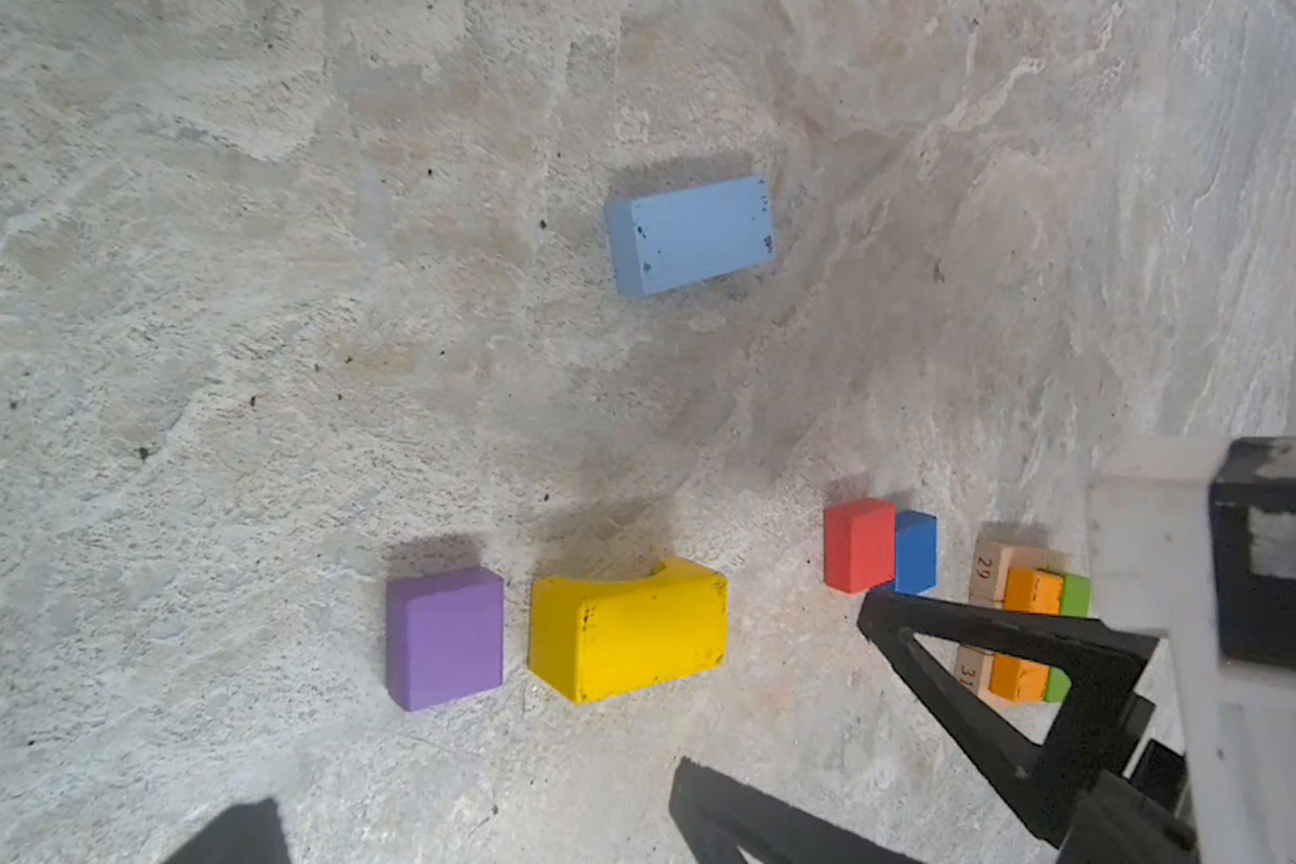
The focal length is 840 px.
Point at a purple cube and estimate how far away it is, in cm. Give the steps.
Pixel: (444, 609)
Opposite edges: (388, 638), (502, 638)
Apparent size = 502 - 388 = 114 px
True size ≈ 3.1 cm
Depth = focal length * true size / apparent size = 840 * 3.1 / 114 = 22.8 cm
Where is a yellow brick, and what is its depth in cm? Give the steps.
Pixel: (620, 635)
Opposite edges: (530, 646), (725, 615)
Apparent size = sqrt((725 - 530)^2 + (646 - 615)^2) = 197 px
True size ≈ 6.3 cm
Depth = focal length * true size / apparent size = 840 * 6.3 / 197 = 26.9 cm
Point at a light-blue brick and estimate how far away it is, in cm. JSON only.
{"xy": [687, 237], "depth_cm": 27.5}
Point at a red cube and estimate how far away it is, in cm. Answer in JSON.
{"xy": [863, 520], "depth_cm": 34.2}
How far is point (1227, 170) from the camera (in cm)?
60.1
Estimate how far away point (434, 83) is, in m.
0.235
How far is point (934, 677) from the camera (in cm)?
25.6
